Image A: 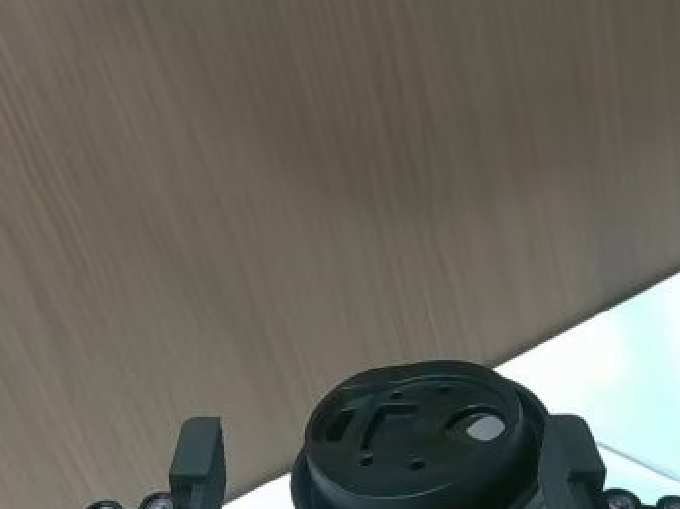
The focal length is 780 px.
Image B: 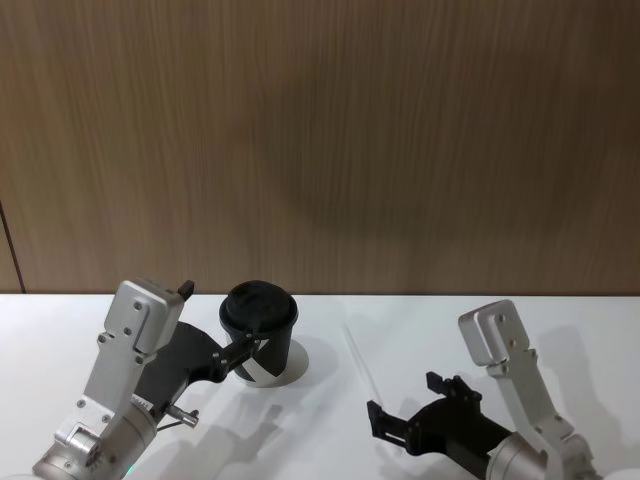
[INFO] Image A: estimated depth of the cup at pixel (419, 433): 9.5 inches
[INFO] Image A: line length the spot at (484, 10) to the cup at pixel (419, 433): 9.6 inches
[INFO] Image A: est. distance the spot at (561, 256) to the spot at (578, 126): 3.0 inches
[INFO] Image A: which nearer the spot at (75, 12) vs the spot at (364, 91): the spot at (75, 12)
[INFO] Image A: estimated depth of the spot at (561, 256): 18.2 inches
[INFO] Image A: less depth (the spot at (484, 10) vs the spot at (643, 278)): the spot at (484, 10)
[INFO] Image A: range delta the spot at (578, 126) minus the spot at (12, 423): 3.3 inches
